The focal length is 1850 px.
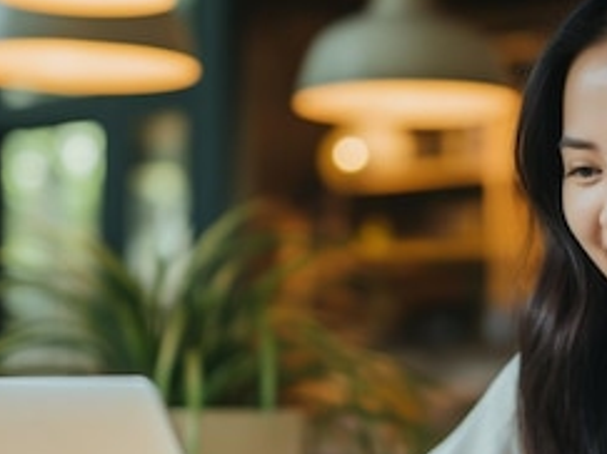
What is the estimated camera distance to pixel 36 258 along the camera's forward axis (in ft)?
18.9

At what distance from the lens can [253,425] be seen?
8.99 ft

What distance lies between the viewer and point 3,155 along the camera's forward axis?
578cm

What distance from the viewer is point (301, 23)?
9.50m

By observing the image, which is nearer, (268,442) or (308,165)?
(268,442)

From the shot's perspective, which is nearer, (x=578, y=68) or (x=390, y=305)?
(x=578, y=68)

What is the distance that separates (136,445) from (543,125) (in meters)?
0.87

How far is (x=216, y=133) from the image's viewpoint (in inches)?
238

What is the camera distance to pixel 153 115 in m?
6.14

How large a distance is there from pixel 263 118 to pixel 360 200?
1137 mm

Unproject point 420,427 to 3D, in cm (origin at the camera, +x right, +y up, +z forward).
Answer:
(18, -31, 289)

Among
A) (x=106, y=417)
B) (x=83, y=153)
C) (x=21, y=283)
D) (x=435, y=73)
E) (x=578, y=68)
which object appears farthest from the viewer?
(x=83, y=153)

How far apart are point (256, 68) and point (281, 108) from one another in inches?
9.6

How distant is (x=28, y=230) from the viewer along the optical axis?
5.66 m

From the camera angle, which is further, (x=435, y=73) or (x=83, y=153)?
(x=83, y=153)

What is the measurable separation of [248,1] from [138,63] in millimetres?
5927

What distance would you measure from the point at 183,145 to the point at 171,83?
2550 mm

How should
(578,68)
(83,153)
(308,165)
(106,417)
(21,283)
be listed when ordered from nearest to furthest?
(106,417) < (578,68) < (21,283) < (83,153) < (308,165)

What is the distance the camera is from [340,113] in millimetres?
4263

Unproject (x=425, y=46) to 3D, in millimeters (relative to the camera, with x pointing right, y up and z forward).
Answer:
(251, 370, 3805)

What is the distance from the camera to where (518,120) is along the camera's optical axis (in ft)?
5.43

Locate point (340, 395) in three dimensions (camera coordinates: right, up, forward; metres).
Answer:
(0.06, -0.29, 3.18)

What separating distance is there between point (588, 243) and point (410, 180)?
346 inches
